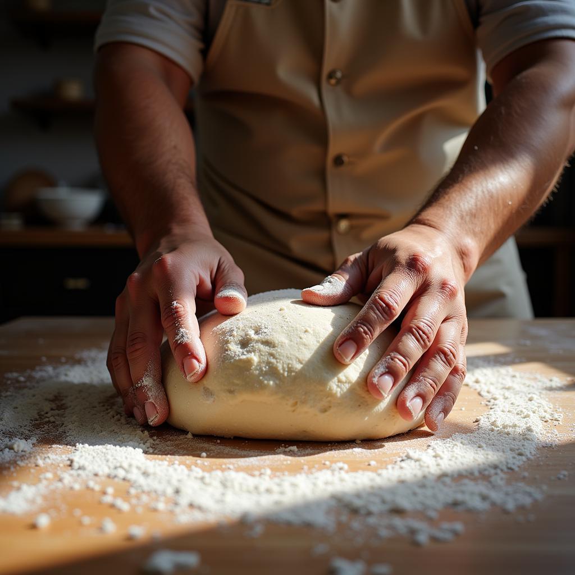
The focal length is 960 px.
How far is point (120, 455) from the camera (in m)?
0.806
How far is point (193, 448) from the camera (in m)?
0.838
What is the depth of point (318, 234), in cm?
120.4
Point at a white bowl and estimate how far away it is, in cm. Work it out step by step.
Location: (70, 205)
Endpoints: (36, 202), (101, 208)
Size in pixels = sqrt((101 - 36)^2 + (208 - 202)^2) = 65 px
True size ≈ 15.4 cm
Distance = focal length * true size / size in pixels = 960 * 15.4 / 65 = 227.4 cm
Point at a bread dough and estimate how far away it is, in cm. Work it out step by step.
Location: (282, 377)
Endpoints: (164, 367), (401, 386)
Size in pixels = sqrt((401 - 164)^2 + (386 - 367)^2) = 238 px
True size ≈ 21.1 cm
Distance = focal length * true size / size in pixels = 960 * 21.1 / 238 = 85.1 cm
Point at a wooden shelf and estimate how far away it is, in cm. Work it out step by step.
Location: (60, 108)
Endpoints: (10, 104), (193, 110)
Size in pixels = sqrt((193 - 10)^2 + (110 - 104)^2) = 183 px
True size ≈ 46.3 cm
Distance = focal length * true size / size in pixels = 960 * 46.3 / 183 = 242.9 cm
